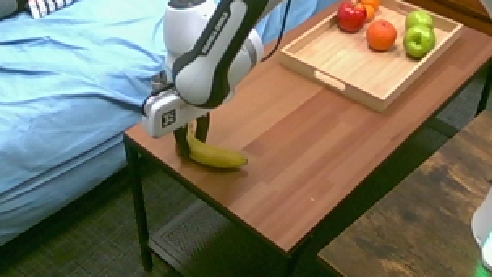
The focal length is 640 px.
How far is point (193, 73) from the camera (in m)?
1.00
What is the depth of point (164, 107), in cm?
114.5
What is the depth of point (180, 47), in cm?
109.7
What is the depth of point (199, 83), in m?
1.00
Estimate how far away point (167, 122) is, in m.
1.17
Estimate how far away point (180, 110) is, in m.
1.18
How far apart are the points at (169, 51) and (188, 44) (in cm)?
4.4
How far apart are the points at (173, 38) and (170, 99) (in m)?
0.12
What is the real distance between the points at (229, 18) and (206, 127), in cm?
37.4
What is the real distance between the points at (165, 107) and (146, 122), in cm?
4.6
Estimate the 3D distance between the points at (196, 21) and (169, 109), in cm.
18.4
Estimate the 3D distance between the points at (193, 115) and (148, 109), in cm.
10.2
